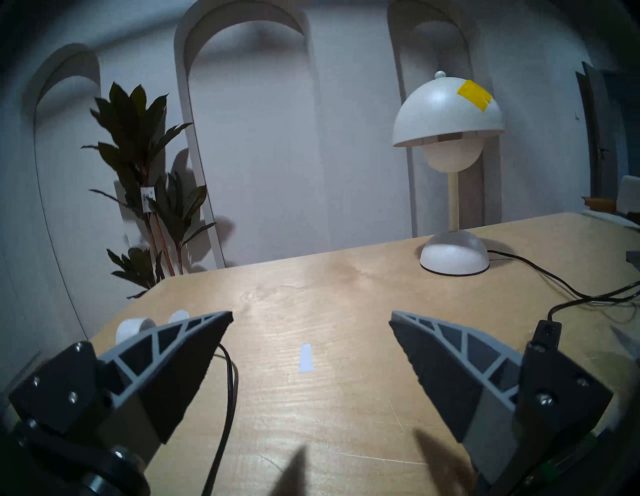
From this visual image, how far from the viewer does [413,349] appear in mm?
92

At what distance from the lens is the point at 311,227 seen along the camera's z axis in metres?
1.813

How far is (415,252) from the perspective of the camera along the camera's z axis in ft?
1.719

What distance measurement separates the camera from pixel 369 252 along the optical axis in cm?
56.6

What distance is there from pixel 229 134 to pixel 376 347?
171.4 cm

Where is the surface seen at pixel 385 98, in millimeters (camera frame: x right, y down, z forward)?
(458, -1040, 1581)

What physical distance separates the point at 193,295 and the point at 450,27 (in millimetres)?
2690

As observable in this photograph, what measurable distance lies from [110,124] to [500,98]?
2.676 m

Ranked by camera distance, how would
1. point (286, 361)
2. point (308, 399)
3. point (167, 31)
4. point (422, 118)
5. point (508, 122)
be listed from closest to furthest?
point (308, 399) < point (286, 361) < point (422, 118) < point (167, 31) < point (508, 122)

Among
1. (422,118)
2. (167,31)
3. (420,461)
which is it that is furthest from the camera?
(167,31)

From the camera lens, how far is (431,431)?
163 millimetres

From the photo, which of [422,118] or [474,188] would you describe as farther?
[474,188]

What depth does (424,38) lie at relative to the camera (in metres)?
1.644

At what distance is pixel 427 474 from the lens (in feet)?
0.431

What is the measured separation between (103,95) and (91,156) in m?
0.412

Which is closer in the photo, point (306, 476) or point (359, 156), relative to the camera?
point (306, 476)

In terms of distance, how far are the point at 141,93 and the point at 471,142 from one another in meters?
1.336

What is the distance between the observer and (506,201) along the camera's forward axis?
1940 mm

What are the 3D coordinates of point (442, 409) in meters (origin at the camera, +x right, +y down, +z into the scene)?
(0.042, 0.054, 0.074)

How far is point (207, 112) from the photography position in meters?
1.516

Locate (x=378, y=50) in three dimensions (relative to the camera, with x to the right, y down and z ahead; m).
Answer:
(0.412, -1.366, 1.485)

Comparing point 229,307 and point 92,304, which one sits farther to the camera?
point 92,304

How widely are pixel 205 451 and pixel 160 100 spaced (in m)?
1.414
